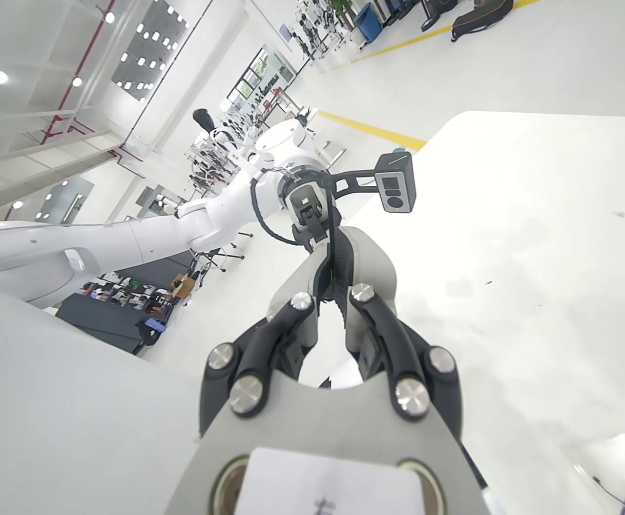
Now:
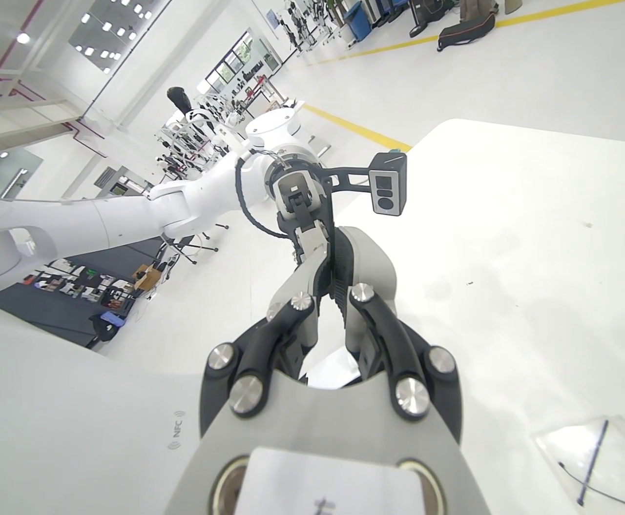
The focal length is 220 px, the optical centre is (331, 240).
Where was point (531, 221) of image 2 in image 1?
[558, 210]
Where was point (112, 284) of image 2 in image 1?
[154, 292]
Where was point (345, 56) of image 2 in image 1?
[357, 59]
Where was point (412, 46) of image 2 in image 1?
[424, 40]
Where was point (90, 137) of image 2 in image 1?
[130, 161]
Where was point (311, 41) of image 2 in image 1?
[323, 48]
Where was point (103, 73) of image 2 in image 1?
[139, 103]
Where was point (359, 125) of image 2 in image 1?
[374, 125]
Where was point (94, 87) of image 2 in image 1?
[133, 116]
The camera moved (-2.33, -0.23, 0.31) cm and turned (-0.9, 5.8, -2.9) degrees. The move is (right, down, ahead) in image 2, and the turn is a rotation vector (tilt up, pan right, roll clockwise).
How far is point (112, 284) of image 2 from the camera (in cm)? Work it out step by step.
In image 1: (154, 292)
Lens distortion: small
With the camera's turn undone = (154, 292) rotated by (0.9, -5.8, 2.9) degrees = (112, 283)
Shift in y = 283 - 284 = -1 px, too small to triangulate
Depth by eye: about 391.0 cm
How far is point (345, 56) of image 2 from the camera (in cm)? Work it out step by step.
In image 1: (357, 59)
Lens distortion: small
With the camera's turn undone = (357, 59) rotated by (0.9, -5.8, 2.9) degrees = (344, 56)
Shift in x = 344 - 345 = -1 px, too small to triangulate
Depth by eye: about 458.7 cm
